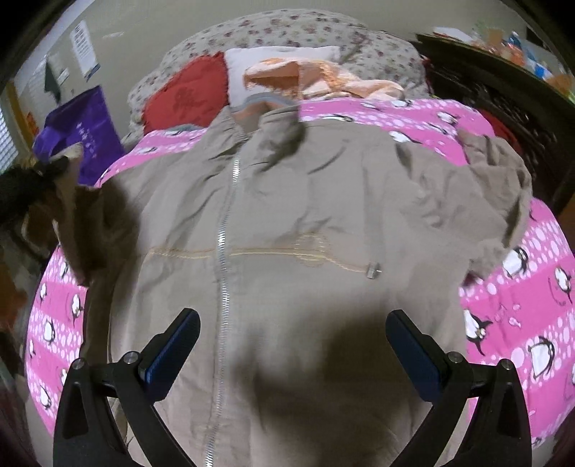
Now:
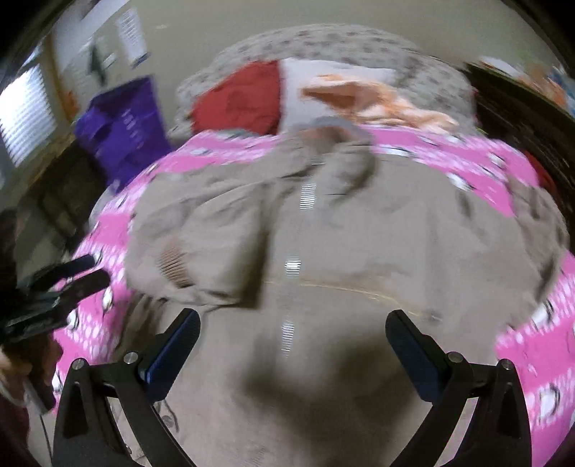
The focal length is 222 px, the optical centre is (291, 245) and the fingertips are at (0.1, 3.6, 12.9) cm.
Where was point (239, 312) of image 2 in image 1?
[177, 291]
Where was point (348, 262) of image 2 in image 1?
[276, 226]
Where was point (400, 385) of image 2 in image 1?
[363, 356]
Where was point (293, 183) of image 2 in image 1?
[224, 161]
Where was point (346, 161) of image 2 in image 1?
[269, 130]
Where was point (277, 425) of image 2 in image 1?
[229, 404]
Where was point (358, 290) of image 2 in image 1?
[288, 253]
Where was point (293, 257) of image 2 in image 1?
[220, 229]
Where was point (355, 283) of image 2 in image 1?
[286, 246]
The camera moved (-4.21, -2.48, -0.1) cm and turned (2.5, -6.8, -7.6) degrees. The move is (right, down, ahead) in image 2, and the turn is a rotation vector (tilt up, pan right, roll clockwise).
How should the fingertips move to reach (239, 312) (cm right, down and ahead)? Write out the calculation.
Match in image 1: (177, 291)
Lens distortion: too large to triangulate
Depth by eye ≈ 20.8 cm
Right of the camera ≈ -5.1 cm
Down from the camera ≈ 6.6 cm
Offset = (right, down, depth) − fingertips = (-5.1, 6.6, 20.8) − (0.1, 3.6, 12.9) = (-5.2, 3.0, 7.9) cm
Between the fingers? no
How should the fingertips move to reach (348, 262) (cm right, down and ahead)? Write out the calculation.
Match in image 1: (276, 226)
Lens distortion: small
Corrected for the turn = (276, 226) rotated by (-2.5, 6.8, 7.6) degrees = (304, 236)
Shift in x = 304 − 348 = -44 px
Pixels from centre = 304 − 291 = 13 px
Depth = (focal length × move right − pixels from centre × move ahead) ÷ shift = (222 × (-4.21) − 13 × (-0.1)) ÷ (-44) = (-934.62 − (-1.3)) ÷ (-44) = -933.32 ÷ (-44) = 21.2 cm
Right of the camera = (x − centre x) × depth ÷ focal length = (348 − 291) × 21.2 ÷ 222 = 5.4 cm
Down from the camera = (y − centre y) × depth ÷ focal length = (262 − 245) × 21.2 ÷ 222 = 1.6 cm
Offset = (right, down, depth) − fingertips = (5.4, 1.6, 21.2) − (0.1, 3.6, 12.9) = (5.3, -2.0, 8.3) cm
Between the fingers? no
